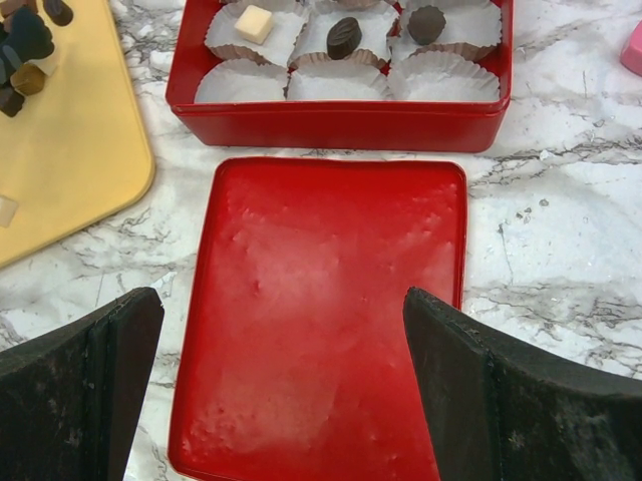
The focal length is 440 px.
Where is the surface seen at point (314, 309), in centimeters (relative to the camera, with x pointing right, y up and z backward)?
(-0.5, -5.2, -32.8)

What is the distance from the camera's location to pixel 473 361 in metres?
0.092

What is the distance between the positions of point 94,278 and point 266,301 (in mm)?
162

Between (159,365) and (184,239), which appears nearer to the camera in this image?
(159,365)

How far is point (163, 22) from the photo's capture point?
16.92 inches

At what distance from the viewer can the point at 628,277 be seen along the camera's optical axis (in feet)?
0.977

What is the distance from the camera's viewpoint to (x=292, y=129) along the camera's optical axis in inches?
13.18

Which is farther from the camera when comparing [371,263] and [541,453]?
[371,263]

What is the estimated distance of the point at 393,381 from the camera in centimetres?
30.6

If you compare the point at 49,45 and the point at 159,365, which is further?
the point at 49,45

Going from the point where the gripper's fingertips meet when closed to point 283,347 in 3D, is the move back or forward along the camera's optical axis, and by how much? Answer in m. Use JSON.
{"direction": "forward", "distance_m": 0.177}

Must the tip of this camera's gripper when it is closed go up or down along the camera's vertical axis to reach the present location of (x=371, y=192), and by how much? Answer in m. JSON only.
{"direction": "up", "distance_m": 0.057}

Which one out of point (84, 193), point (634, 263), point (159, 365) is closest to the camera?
point (634, 263)

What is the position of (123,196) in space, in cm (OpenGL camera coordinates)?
(-17.9, 4.0, -38.5)

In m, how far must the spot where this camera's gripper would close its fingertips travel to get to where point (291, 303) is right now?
0.187

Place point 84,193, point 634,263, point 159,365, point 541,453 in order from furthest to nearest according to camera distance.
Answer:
point 84,193 → point 159,365 → point 634,263 → point 541,453

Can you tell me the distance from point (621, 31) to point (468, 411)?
14.54 inches

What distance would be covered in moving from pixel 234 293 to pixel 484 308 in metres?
0.186

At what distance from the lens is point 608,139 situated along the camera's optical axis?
0.322 meters

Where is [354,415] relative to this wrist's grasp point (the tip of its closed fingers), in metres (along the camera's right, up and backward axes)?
(0.037, -0.103, -0.157)

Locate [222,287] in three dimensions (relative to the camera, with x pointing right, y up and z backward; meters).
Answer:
(-0.080, -0.038, -0.346)

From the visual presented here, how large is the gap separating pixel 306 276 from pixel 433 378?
22.2cm

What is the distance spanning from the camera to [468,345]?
3.71 inches

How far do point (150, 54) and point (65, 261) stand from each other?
0.217 m

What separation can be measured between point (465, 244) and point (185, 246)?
0.224 metres

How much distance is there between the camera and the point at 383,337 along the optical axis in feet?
1.032

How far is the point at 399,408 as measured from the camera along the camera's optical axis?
301 millimetres
